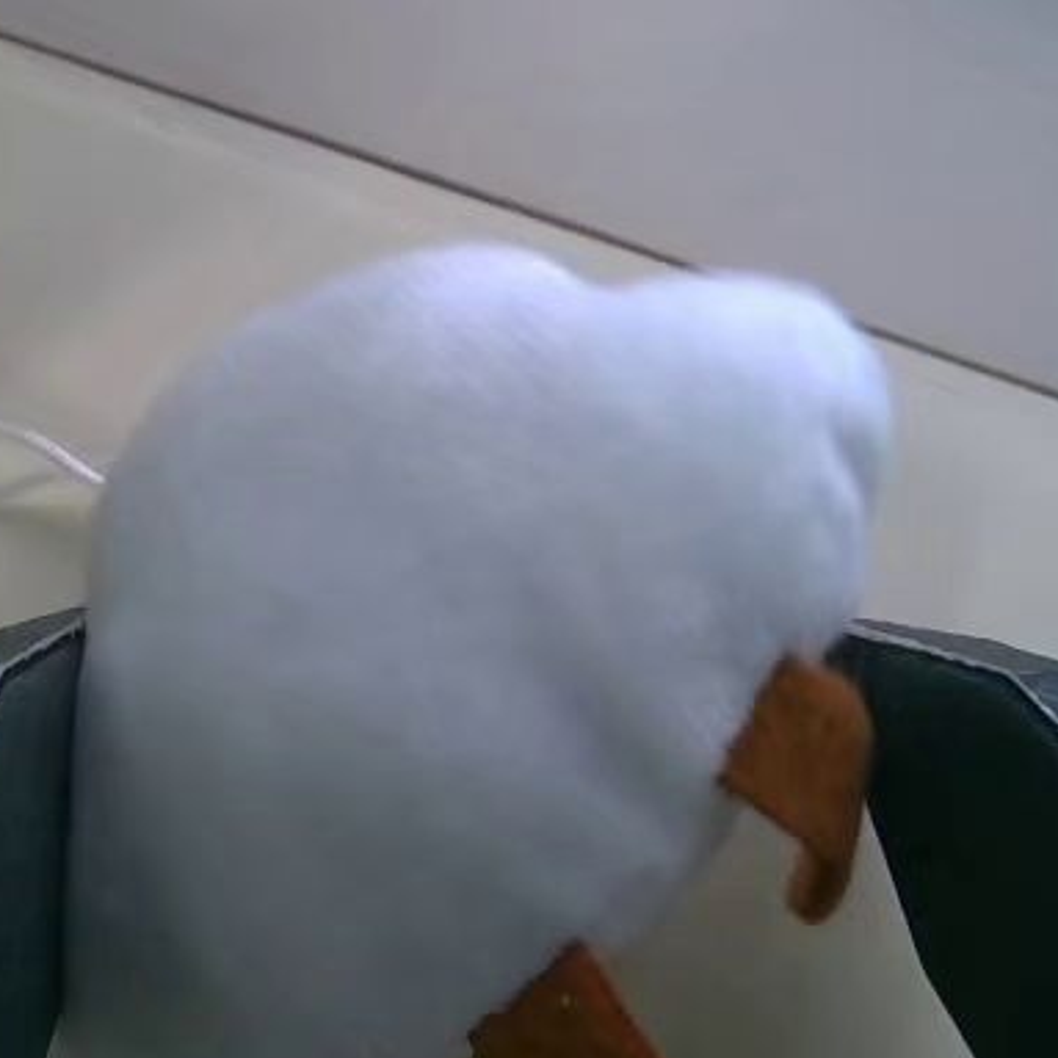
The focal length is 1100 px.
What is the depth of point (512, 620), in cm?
7.7
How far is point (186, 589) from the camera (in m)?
0.08
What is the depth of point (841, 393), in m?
0.09
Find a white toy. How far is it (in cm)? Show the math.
Location: (457, 609)
Edges: (84, 658), (750, 707)
Size in pixels = √((750 − 84)² + (707 − 658)²) = 668 px
True size ≈ 5.1 cm
Depth = focal length × true size ÷ size in pixels = 1100 × 5.1 ÷ 668 = 8.4 cm
